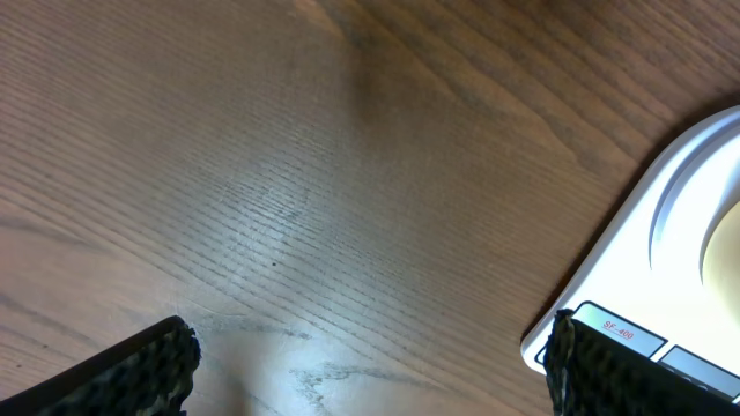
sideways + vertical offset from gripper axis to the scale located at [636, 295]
16 cm right / 8 cm down

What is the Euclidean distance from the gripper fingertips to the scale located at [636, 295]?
21 cm

